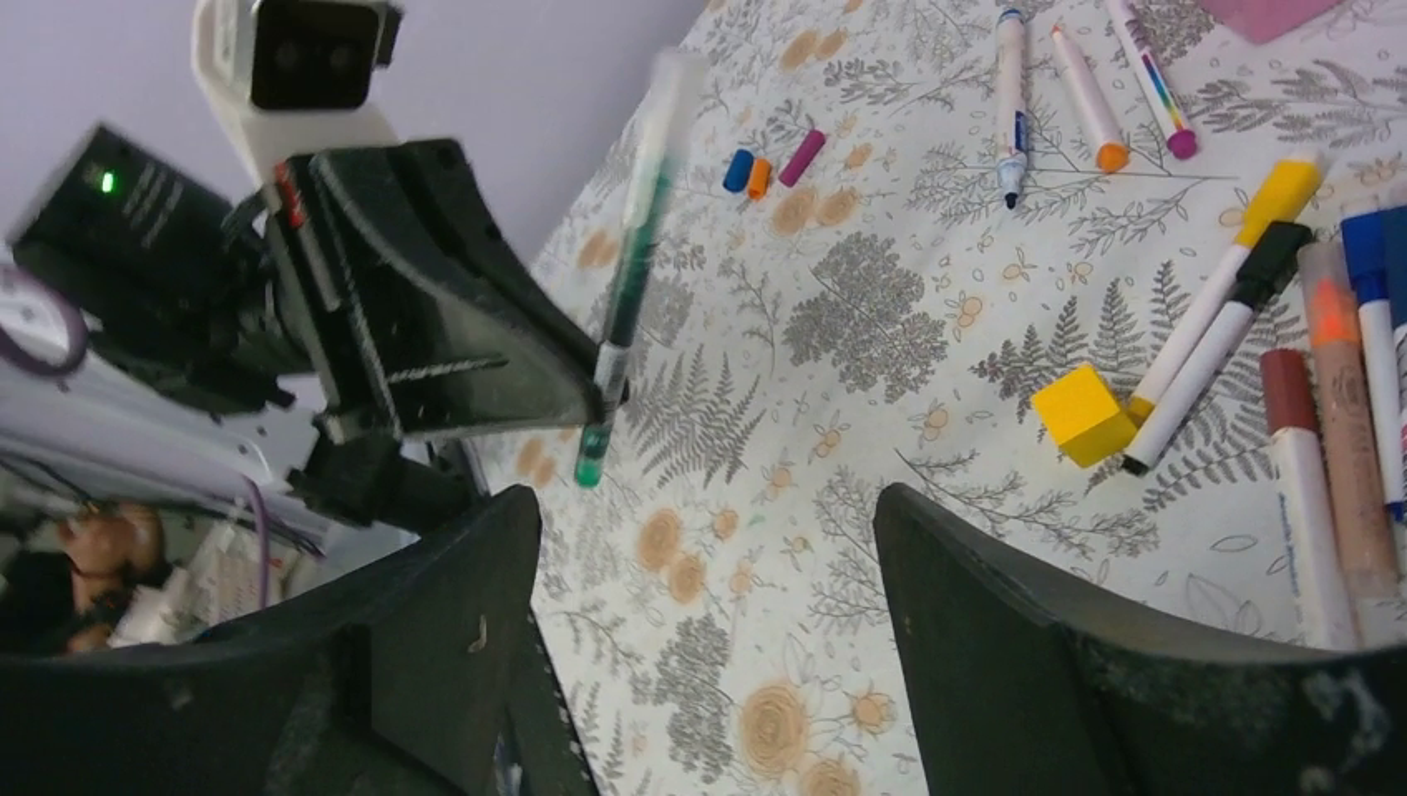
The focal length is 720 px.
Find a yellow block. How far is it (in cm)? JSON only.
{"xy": [1092, 430], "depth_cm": 26.1}
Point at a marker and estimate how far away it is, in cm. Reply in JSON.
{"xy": [1268, 272], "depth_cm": 25.1}
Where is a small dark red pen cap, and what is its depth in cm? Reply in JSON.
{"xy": [1281, 364], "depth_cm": 23.8}
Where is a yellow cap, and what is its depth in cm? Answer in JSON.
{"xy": [1296, 174], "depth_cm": 25.8}
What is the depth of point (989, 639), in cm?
8.8
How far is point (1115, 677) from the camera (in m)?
0.060
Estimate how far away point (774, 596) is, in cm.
36.3
